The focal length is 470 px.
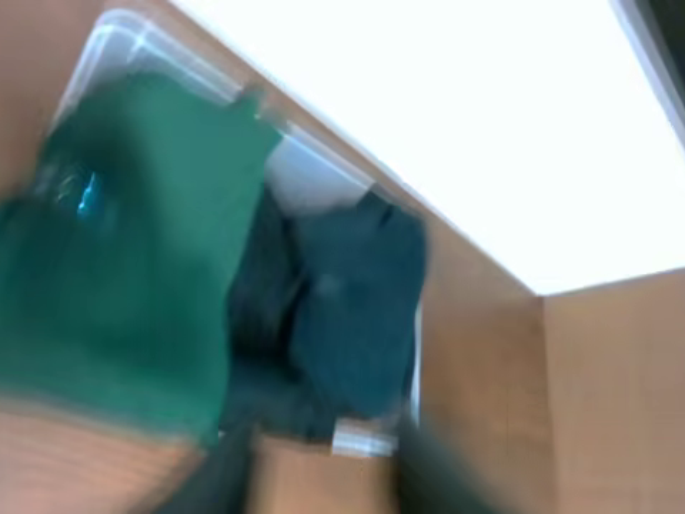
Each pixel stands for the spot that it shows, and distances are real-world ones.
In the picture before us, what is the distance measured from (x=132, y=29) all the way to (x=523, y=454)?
90.7 centimetres

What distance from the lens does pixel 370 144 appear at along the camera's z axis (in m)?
0.772

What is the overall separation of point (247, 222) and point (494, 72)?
467 mm

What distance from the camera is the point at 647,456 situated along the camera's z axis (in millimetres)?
902

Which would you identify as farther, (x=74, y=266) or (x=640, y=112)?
(x=640, y=112)

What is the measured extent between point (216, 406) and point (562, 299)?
1.059 meters

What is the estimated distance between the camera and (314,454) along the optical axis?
52.9 cm

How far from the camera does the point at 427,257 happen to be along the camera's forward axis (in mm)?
482

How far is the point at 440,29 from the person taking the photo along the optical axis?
1.946ft

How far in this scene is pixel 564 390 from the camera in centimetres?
104.2

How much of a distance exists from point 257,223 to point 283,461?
0.263 metres

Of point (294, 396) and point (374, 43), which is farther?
point (374, 43)

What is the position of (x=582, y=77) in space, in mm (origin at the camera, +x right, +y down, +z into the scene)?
(324, -242, 644)

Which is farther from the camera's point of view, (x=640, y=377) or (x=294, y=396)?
(x=640, y=377)

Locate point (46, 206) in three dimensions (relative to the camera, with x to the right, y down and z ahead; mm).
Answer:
(-174, -30, 260)

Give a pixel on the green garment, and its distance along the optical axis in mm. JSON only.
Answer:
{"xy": [124, 257], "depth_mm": 277}

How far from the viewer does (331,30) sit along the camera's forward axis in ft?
1.969

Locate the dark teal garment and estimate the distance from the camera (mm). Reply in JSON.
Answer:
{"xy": [351, 314], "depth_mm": 417}

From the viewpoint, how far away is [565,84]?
25.85 inches
